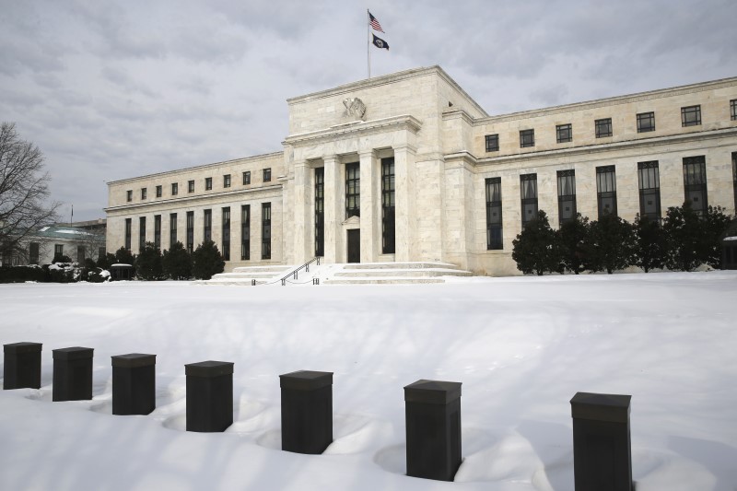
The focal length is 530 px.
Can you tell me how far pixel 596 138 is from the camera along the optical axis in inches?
1578

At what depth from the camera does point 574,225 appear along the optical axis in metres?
34.9

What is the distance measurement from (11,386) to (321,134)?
3508cm

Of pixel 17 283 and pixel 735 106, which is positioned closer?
pixel 735 106

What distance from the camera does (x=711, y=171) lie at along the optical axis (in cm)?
3594

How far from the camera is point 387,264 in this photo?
34.5 m

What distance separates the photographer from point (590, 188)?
129ft

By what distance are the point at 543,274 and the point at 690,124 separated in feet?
49.7

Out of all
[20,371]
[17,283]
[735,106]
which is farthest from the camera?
[17,283]

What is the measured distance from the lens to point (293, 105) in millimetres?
46469

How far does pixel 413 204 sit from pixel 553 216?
1079 centimetres

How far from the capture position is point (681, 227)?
103ft

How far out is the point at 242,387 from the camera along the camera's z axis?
340 inches

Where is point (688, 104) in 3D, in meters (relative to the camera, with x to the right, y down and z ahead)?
(22.69, -9.99, 37.28)

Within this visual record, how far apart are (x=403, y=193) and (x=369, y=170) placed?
334 centimetres

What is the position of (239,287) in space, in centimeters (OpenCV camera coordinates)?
(-727, 238, 2953)

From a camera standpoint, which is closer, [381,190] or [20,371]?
[20,371]

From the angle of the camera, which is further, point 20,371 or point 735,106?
point 735,106

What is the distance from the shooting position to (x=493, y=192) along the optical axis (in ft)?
140

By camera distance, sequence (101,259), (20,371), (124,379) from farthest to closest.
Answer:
(101,259) → (20,371) → (124,379)

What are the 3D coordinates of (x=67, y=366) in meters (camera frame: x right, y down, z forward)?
(-4.54, 1.82, 7.93)

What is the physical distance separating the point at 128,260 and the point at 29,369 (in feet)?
173

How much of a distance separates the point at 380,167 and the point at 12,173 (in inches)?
1041
